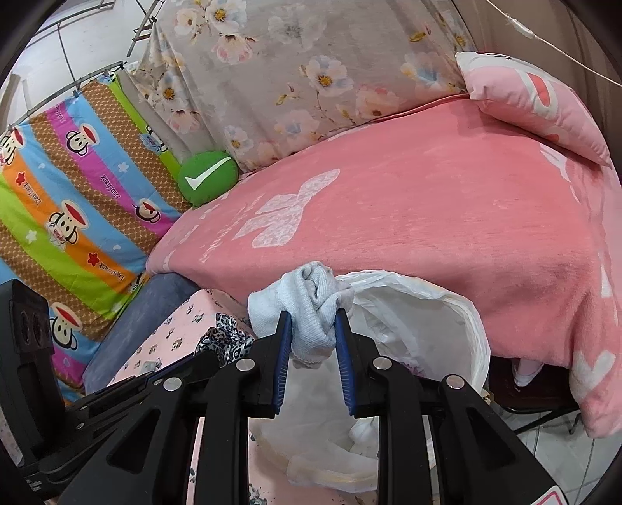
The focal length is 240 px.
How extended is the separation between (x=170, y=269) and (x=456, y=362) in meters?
0.921

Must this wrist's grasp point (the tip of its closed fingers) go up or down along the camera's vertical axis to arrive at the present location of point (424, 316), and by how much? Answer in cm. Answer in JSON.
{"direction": "down", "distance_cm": 2.9}

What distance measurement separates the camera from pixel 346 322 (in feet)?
0.345

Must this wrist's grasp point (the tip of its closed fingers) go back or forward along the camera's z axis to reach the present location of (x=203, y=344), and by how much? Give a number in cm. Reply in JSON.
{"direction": "forward", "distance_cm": 2.0}

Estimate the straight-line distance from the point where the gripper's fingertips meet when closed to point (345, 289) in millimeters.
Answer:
27

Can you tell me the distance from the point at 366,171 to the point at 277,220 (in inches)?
8.38

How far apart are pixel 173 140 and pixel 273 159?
2.005 feet

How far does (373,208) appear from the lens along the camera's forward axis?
35.9 cm

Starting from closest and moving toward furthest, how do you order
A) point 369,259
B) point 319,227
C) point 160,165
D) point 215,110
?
1. point 369,259
2. point 319,227
3. point 215,110
4. point 160,165

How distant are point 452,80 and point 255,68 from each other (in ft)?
2.344

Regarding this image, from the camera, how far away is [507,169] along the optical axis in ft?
0.820

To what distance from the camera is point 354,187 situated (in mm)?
440

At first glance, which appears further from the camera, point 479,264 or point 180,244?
point 180,244

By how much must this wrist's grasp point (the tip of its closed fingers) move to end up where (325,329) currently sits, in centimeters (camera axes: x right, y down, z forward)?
(0.5, -0.3, -1.4)

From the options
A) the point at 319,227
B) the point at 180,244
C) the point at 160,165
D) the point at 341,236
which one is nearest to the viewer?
the point at 341,236

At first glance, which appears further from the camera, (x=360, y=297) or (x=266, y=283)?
(x=266, y=283)

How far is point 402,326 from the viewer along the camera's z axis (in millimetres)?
301

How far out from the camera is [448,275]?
0.233 metres

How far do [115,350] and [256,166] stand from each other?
1.069m

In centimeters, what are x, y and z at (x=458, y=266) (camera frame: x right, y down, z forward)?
(15.6, 0.5, 22.4)

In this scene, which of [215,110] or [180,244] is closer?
[180,244]

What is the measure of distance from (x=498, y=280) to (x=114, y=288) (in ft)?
4.264

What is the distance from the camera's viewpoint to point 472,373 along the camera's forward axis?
147 mm

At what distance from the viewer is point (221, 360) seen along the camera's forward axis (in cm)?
14.7

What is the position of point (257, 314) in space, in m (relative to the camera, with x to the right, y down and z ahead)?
(-0.032, 0.031, 0.136)

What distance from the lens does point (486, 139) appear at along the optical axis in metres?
0.321

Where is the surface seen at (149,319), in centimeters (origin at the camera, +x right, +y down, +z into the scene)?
(-57.8, 20.6, 69.6)
